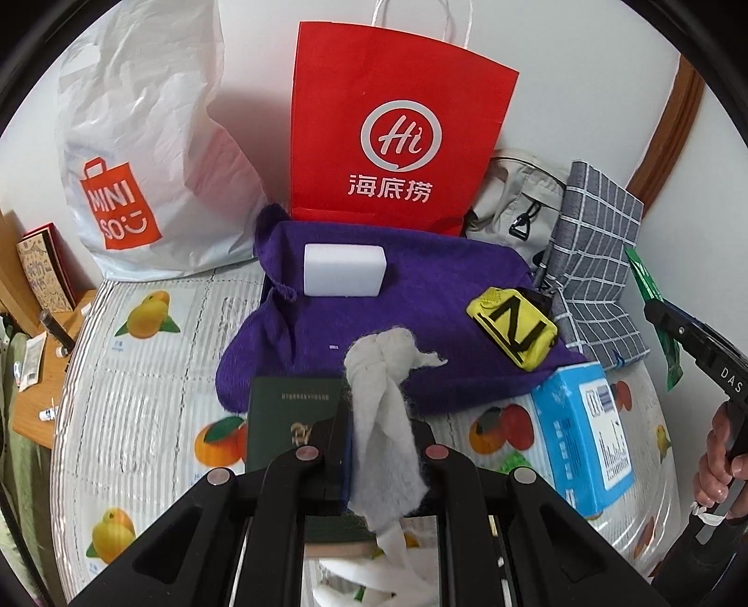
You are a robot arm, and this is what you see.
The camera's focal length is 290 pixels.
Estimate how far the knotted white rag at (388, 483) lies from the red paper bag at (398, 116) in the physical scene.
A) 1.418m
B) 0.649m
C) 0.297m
C) 0.297m
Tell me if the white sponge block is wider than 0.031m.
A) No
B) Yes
B) Yes
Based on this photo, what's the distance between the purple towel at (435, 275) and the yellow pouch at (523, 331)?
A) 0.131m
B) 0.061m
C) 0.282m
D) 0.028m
A) 0.131m
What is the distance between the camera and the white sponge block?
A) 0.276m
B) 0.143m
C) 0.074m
A) 0.276m
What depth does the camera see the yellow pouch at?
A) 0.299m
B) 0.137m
A) 0.299m
